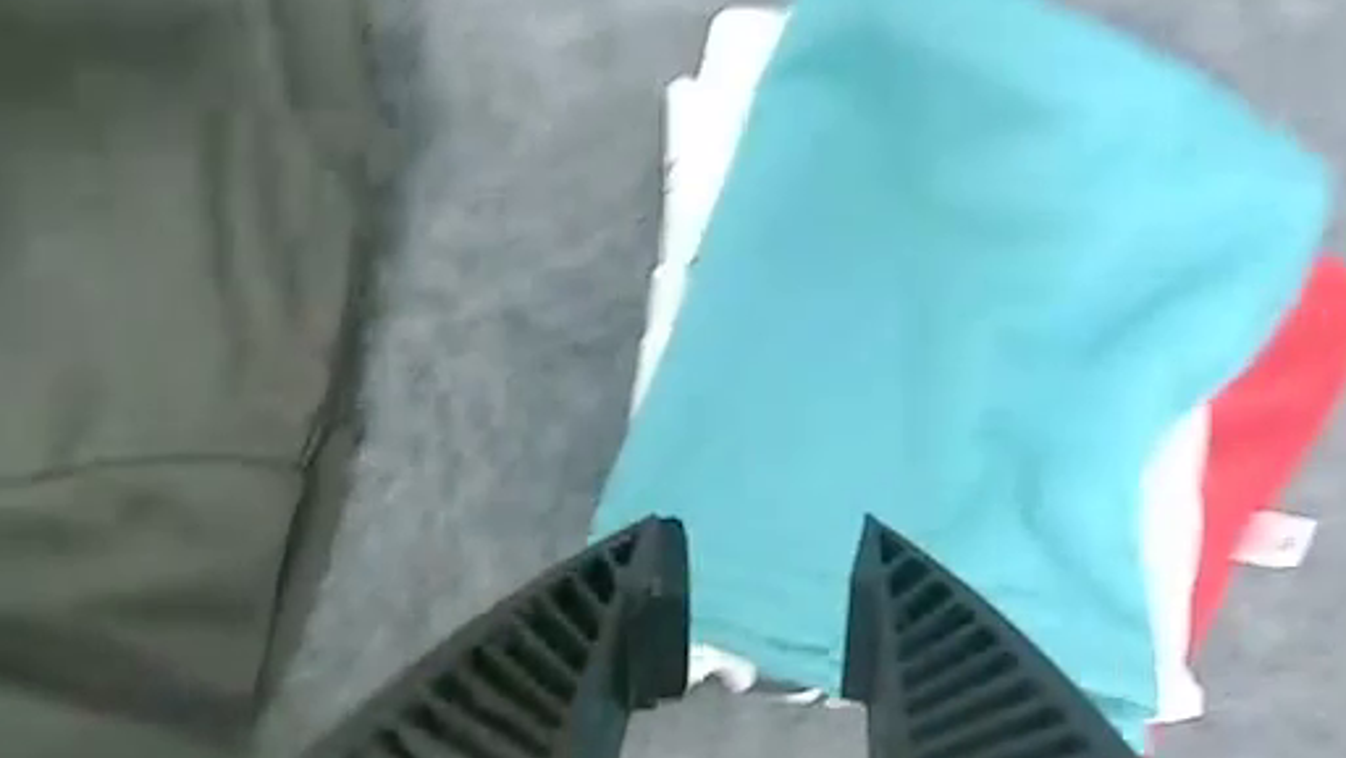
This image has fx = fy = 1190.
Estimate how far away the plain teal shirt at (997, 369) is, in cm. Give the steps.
Real size ~ 11.8 cm
Edge pixels: (696, 259), (1167, 432)
Size in pixels = sqrt((1167 - 696)**2 + (432 - 259)**2) = 502 px
Distance = focal length * real size / size in pixels = 1190 * 11.8 / 502 = 28.0 cm
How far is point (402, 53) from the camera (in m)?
0.295
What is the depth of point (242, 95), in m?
0.283
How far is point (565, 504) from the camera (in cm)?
29.6
